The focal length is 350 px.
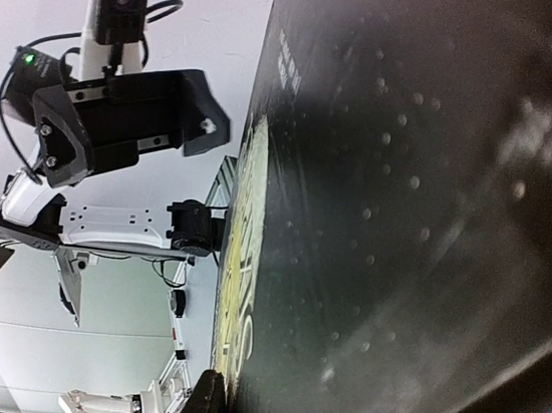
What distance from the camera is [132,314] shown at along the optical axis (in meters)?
1.72

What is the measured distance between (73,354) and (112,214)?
5.916ft

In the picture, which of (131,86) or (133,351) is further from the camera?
(133,351)

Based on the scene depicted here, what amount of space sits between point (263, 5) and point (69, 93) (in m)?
0.46

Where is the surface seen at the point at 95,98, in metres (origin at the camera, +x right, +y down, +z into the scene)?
(-0.129, -0.078, 0.218)

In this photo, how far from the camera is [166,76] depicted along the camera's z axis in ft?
0.78

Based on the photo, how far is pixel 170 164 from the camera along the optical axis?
729 millimetres

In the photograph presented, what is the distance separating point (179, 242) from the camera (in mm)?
559

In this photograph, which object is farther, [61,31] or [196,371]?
[196,371]

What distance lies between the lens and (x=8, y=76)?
0.705 feet

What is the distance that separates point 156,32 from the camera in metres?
0.52

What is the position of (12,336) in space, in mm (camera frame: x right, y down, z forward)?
(-1538, 768, 1520)

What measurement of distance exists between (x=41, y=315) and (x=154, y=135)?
1.79 meters

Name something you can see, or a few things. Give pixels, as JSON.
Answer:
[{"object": "black book", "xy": [421, 195]}]

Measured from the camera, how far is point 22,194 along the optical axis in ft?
1.23

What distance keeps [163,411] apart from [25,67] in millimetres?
1055

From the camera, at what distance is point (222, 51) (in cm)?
58.6

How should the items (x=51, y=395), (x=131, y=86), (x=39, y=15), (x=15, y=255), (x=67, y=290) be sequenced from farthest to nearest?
(x=51, y=395)
(x=15, y=255)
(x=67, y=290)
(x=39, y=15)
(x=131, y=86)
